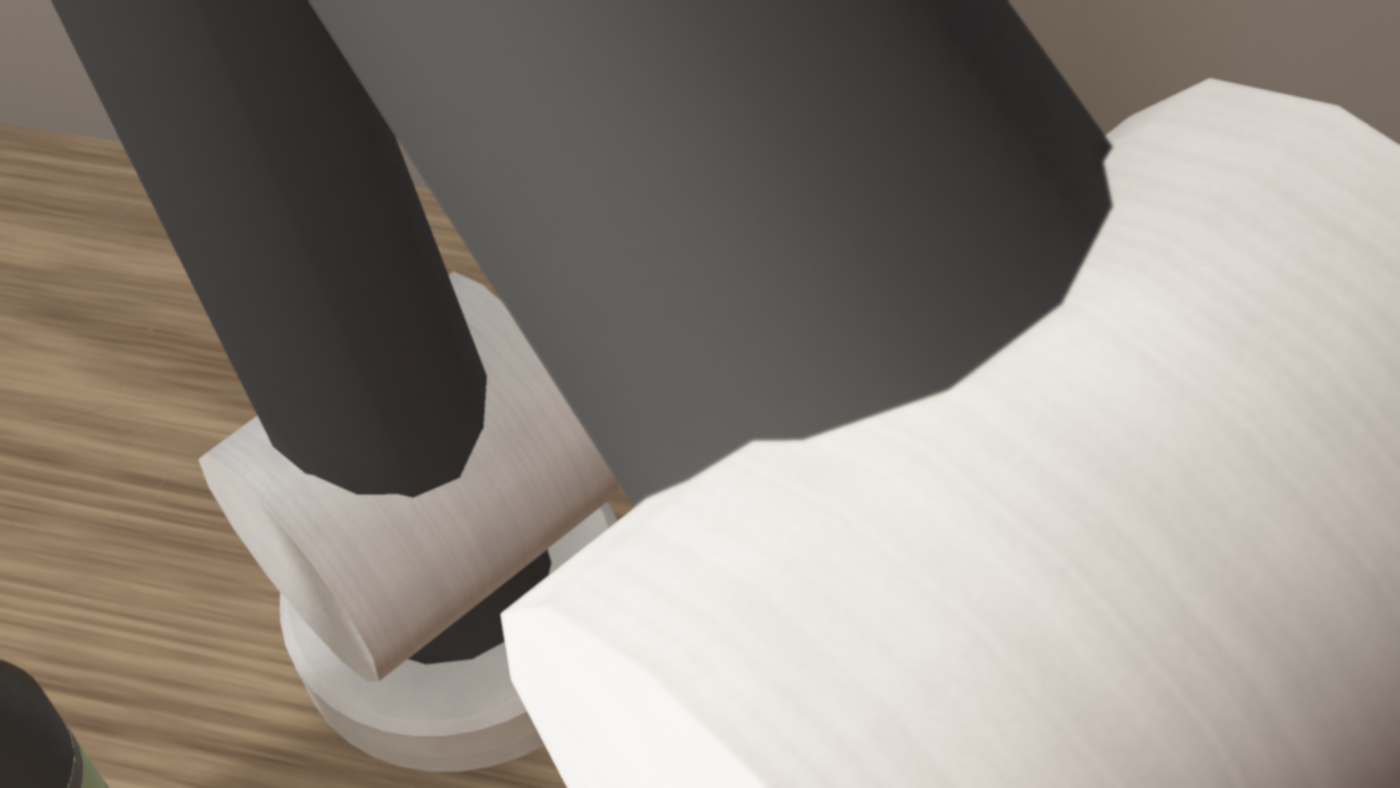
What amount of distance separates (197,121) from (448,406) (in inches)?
6.22

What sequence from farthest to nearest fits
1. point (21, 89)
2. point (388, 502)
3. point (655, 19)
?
point (21, 89), point (388, 502), point (655, 19)

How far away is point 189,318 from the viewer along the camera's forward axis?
1.110m

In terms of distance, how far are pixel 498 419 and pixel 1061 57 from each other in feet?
0.809

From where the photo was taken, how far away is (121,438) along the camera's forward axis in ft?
3.533

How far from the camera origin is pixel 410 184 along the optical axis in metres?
0.811

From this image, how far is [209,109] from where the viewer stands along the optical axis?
0.732m

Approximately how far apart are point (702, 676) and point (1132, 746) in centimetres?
4.5

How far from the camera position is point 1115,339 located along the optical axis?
294 mm

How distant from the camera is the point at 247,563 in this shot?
103.2 cm

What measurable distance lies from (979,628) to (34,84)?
0.955 metres

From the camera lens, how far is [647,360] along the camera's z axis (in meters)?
0.312

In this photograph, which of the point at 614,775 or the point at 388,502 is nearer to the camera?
the point at 614,775

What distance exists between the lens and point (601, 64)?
12.22 inches

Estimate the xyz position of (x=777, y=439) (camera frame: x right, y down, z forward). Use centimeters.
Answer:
(0.9, 0.5, 30.2)

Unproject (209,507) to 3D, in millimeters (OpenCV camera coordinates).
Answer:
(-196, 45, 1050)

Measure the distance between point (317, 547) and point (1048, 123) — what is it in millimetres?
576

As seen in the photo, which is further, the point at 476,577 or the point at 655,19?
the point at 476,577

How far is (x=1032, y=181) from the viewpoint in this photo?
1.012 ft

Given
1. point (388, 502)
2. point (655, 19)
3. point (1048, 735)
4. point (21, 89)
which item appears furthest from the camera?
point (21, 89)

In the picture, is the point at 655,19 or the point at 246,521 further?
the point at 246,521

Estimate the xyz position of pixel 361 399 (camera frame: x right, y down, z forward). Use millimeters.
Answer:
(-107, 2, 831)

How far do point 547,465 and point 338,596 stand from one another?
84 millimetres
